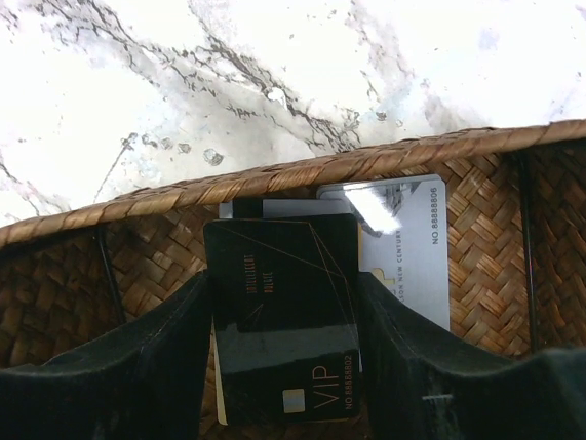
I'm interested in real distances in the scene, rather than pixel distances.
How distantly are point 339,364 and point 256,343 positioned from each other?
33 millimetres

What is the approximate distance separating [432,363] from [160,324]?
63mm

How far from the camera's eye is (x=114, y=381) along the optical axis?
0.220 feet

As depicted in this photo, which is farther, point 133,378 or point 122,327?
point 122,327

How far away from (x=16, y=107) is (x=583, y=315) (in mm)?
240

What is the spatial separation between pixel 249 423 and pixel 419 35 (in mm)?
172

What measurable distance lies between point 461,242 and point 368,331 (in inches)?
3.11

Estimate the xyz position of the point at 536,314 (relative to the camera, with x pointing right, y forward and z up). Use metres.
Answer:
(0.112, 0.179, -0.043)

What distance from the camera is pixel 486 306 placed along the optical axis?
0.182 meters

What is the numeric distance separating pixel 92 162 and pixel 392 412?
153 millimetres

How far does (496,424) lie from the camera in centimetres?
4.7

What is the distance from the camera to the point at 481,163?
17.2 cm

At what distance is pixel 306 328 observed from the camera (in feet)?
0.483

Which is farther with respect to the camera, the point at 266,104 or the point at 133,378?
the point at 266,104

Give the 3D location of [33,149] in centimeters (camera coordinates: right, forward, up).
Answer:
(-11.0, 17.2, 3.0)

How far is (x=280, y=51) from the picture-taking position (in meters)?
0.167

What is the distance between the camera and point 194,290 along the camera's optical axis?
12.3 cm

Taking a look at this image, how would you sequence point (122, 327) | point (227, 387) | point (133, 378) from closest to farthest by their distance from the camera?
point (133, 378)
point (122, 327)
point (227, 387)

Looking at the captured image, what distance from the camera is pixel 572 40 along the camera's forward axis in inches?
6.56

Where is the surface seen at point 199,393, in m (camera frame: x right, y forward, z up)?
(-0.027, 0.117, -0.051)

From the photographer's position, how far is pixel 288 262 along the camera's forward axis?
14.1 centimetres

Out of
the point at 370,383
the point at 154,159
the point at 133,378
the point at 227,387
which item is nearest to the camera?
the point at 133,378

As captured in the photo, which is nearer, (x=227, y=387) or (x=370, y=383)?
(x=370, y=383)
